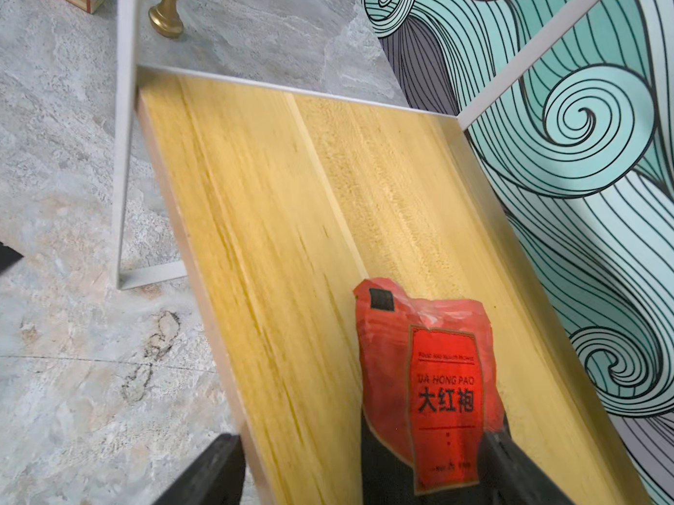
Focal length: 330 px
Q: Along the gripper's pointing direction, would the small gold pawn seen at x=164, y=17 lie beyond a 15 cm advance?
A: Yes.
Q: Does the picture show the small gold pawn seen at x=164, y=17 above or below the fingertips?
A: Above.
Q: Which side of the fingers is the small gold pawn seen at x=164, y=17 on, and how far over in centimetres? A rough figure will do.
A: Left: 18 cm.
